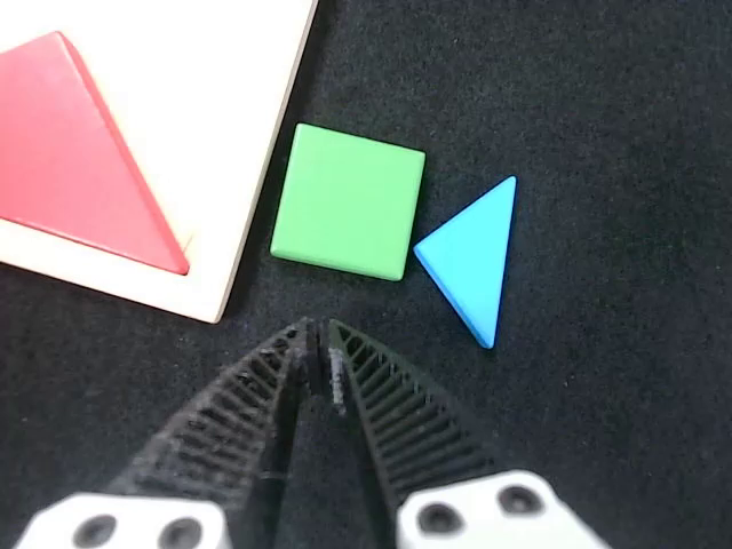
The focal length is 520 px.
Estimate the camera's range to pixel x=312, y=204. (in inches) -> 5.6 inches
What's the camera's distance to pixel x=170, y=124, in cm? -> 14.6 centimetres
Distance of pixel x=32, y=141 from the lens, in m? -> 0.134 metres
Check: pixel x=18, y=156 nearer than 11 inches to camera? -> yes
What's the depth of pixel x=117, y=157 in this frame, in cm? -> 13.7 centimetres
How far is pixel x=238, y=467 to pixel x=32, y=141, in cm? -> 10.4 centimetres
